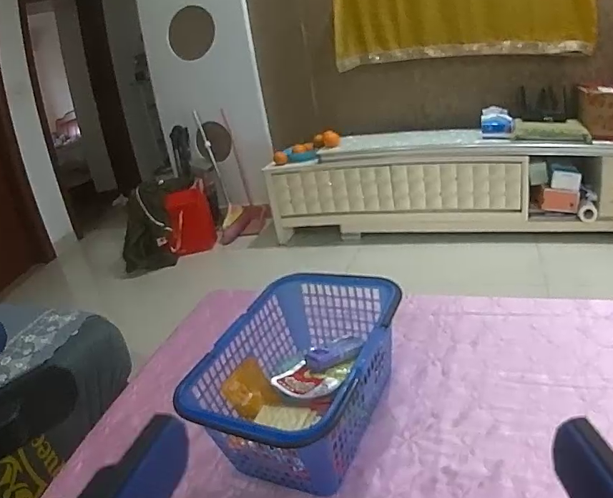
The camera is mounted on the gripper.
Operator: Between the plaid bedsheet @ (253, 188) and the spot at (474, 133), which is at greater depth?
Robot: Not found
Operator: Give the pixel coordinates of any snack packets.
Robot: (307, 383)
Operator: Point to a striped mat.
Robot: No striped mat visible
